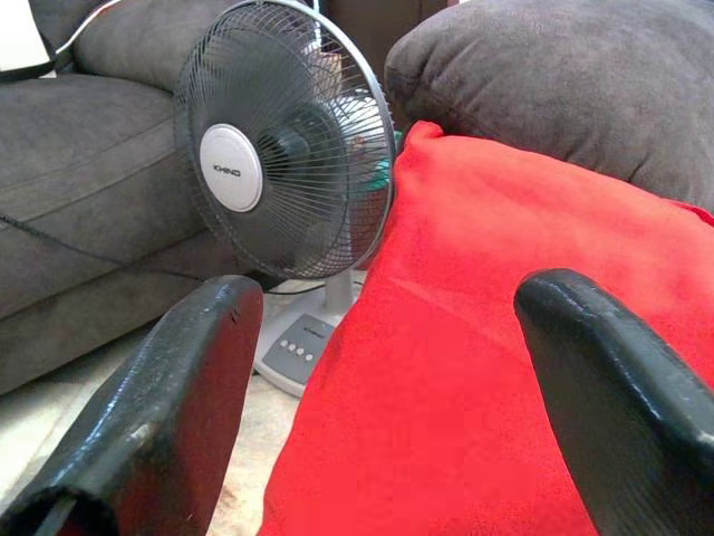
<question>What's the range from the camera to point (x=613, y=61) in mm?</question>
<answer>Approximately 306 mm.</answer>
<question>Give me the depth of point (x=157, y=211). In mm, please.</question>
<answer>Approximately 659 mm.</answer>
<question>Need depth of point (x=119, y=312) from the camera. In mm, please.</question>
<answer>Approximately 700 mm.</answer>
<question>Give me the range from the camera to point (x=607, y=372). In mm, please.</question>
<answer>Approximately 69 mm.</answer>
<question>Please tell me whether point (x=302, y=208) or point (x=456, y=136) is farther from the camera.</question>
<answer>Point (x=302, y=208).</answer>
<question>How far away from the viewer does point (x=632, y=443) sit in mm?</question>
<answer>Approximately 65 mm.</answer>
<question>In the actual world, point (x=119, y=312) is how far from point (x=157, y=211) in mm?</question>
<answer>Approximately 174 mm.</answer>
